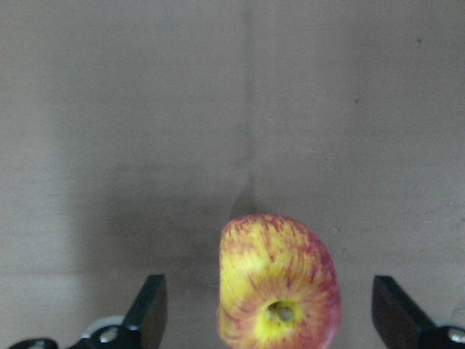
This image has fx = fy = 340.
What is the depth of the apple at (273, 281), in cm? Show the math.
True span ≈ 5.2 cm
Edge pixels: (220, 281), (337, 281)
Span in pixels = 337 − 220 = 117 px
Distance = focal length × true span ÷ span in pixels = 340 × 5.2 ÷ 117 = 15.1 cm
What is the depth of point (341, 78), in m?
0.191
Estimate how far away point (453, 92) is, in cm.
19.5
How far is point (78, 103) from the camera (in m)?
0.188
